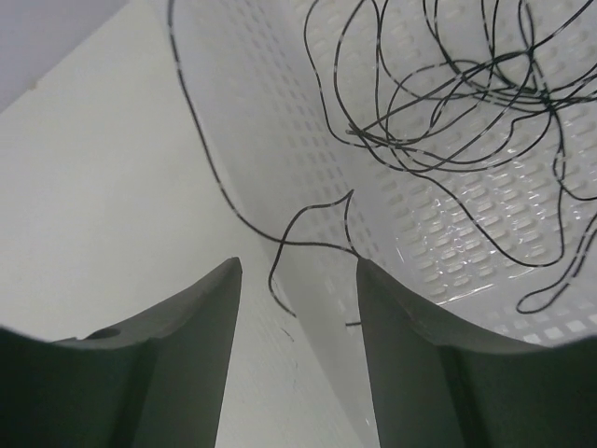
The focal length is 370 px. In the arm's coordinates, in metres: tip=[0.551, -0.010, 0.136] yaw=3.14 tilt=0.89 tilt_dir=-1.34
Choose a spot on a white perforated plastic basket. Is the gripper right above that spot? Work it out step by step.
White perforated plastic basket: pixel (270, 165)
Going straight down, the gripper lands at: (342, 249)
Offset right in the image ≈ -0.047 m
Offset up in the image ≈ 0.059 m
Image right, in the arm's axes = (cos(yaw), sin(yaw)) = (cos(3.14), sin(3.14)) = (-1.000, 0.002)
Image up, in the arm's axes = (-sin(yaw), cos(yaw)) = (-0.002, -1.000)
Move = offset right · image right + offset up · image up = -0.047 · (-1.000, 0.002) + 0.059 · (-0.002, -1.000) = (0.047, -0.059) m
Goal = tip + move = (0.551, -0.010) + (0.047, -0.059) = (0.598, -0.069) m
Distance to move = √(0.047² + (-0.059)²) = 0.075 m
Lined up (within 0.02 m)? 0.075 ≥ 0.02, so no
